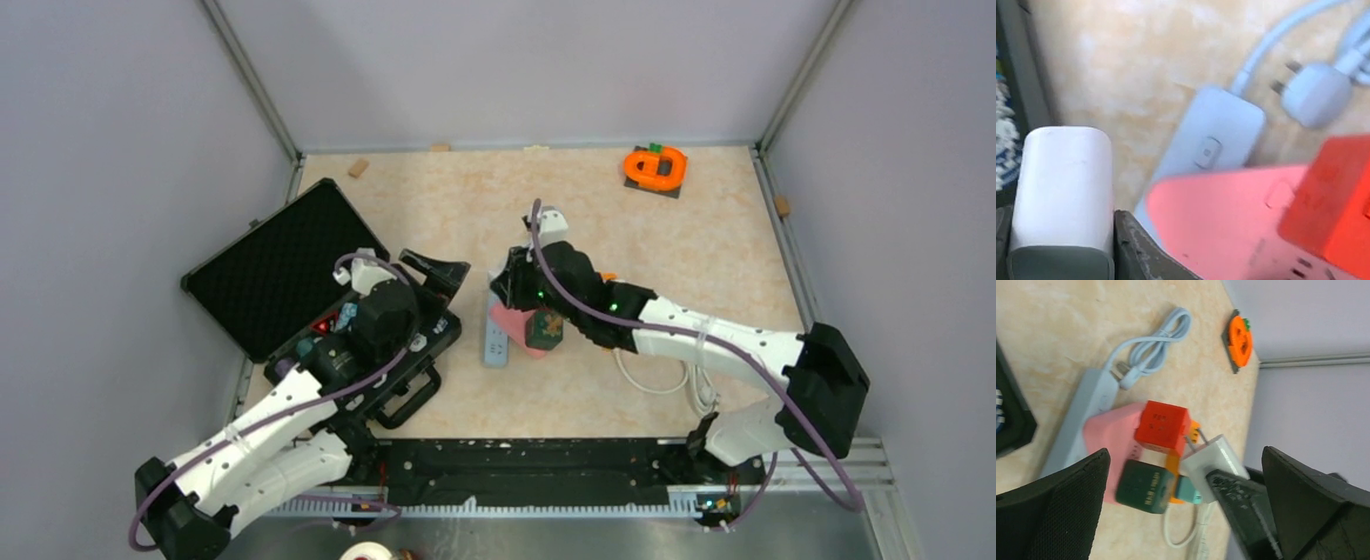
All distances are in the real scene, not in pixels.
Now find how far the spot at (1244, 127) is from the spot at (1363, 39). -> 3.5 inches.
I'm trying to tell which is farther from the camera, the white charger plug at (1062, 199) or the spot at (1305, 31). -> The spot at (1305, 31).
Distance from camera to the spot at (1363, 39): does it exceed 5 inches? -> Yes.
How much is the distance from the white charger plug at (1062, 199) to the spot at (1244, 90)? -> 8.3 inches.
Checking: how far is the spot at (1069, 152) from the spot at (1346, 17)? -> 9.8 inches.
From the camera's point of view, is the spot at (1069, 152) or the spot at (1244, 127) farther away? -> The spot at (1244, 127).
How far does the camera sit from the spot at (1244, 90)? -> 12.5 inches.
